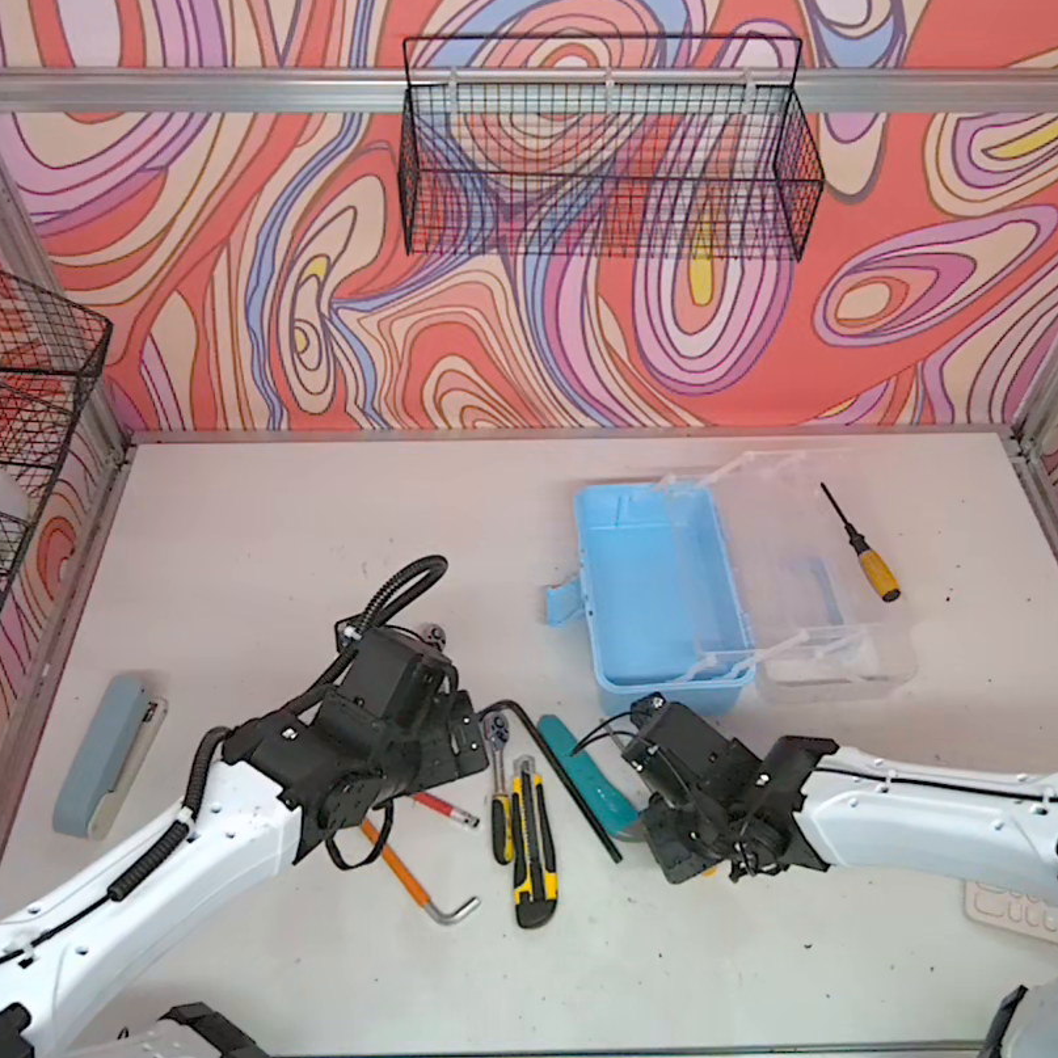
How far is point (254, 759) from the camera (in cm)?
58.1
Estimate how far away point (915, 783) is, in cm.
57.3
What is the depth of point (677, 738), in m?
0.702
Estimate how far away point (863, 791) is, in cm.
59.1
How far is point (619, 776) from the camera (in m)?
0.942
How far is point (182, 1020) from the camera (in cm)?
65.8
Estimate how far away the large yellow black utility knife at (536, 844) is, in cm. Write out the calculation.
Actual span ≈ 15.3 cm
Edge pixels: (536, 761), (536, 927)
Span in the image = 927 - 761 = 166 px
Focal length ≈ 960 px
Distance = focal length · actual span / span in the image = 960 · 15.3 / 166 = 88.5 cm
